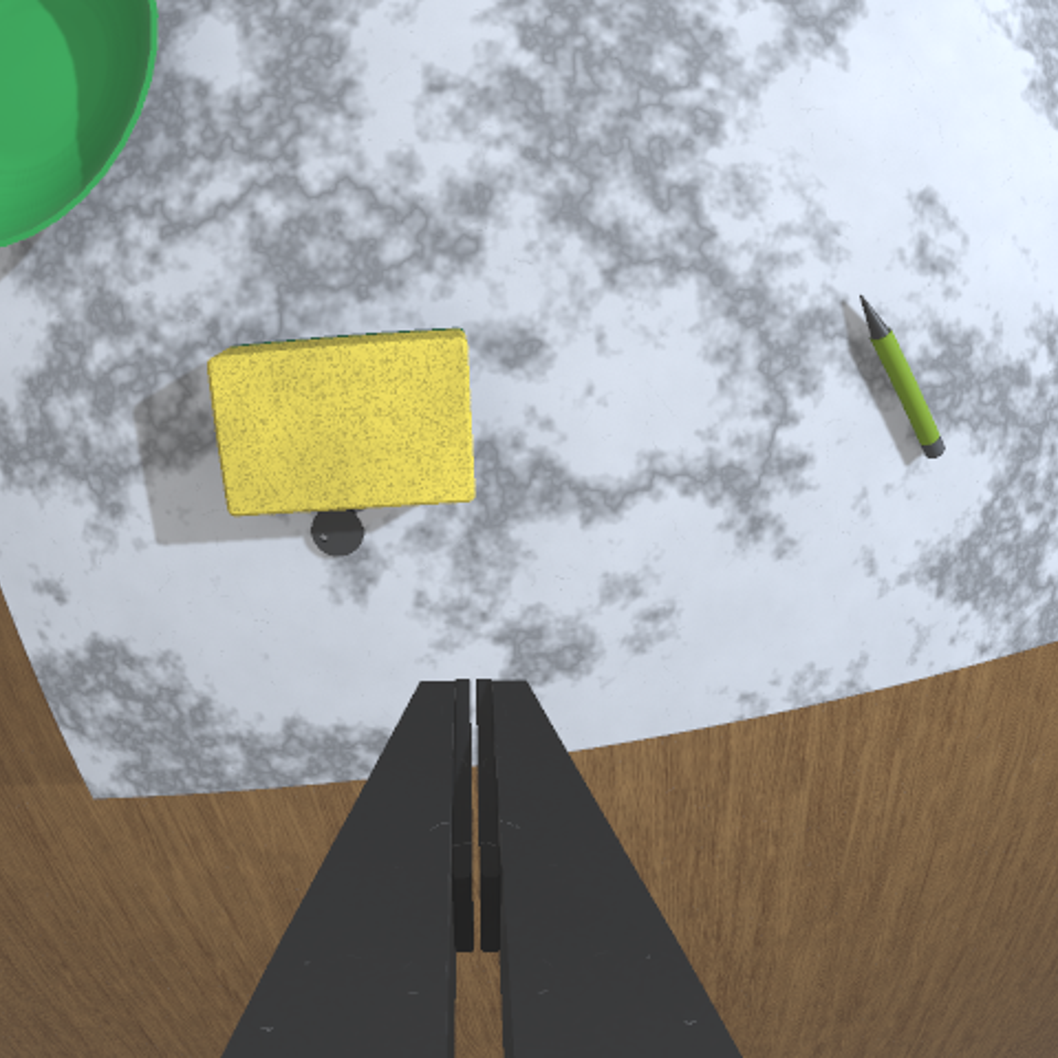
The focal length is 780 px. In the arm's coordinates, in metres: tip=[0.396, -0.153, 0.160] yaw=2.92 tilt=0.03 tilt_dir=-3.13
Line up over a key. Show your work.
Key: at (342, 530)
Spot straight below the gripper: (454, 407)
Error right in the image ~ -0.055 m
Error up in the image ~ -0.067 m
Image right, in the arm's axes = (cos(yaw), sin(yaw)) = (cos(2.92), sin(2.92)) = (-0.976, 0.220)
Image up, in the arm's axes = (-sin(yaw), cos(yaw)) = (-0.220, -0.976)
Move = error right * image right + error up * image up = -0.055 * (-0.976, 0.220) + (-0.067) * (-0.220, -0.976) = (0.068, 0.053) m
Target = tip + move = (0.396, -0.153) + (0.068, 0.053) = (0.464, -0.100) m
Length of the move = sqrt(0.068**2 + 0.053**2) = 0.086 m
Lined up before moving (within 0.02 m)? 0.086 >= 0.02, so no
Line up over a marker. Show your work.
Marker: at (904, 382)
Spot straight below the gripper: (454, 407)
Error right in the image ~ 0.226 m
Error up in the image ~ 0.010 m
Image right, in the arm's axes = (cos(yaw), sin(yaw)) = (cos(2.92), sin(2.92)) = (-0.976, 0.220)
Image up, in the arm's axes = (-sin(yaw), cos(yaw)) = (-0.220, -0.976)
Move = error right * image right + error up * image up = 0.226 * (-0.976, 0.220) + 0.010 * (-0.220, -0.976) = (-0.223, 0.040) m
Target = tip + move = (0.396, -0.153) + (-0.223, 0.040) = (0.173, -0.113) m
Length of the move = sqrt((-0.223)**2 + 0.040**2) = 0.227 m
Lined up before moving (within 0.02 m)? 0.227 >= 0.02, so no
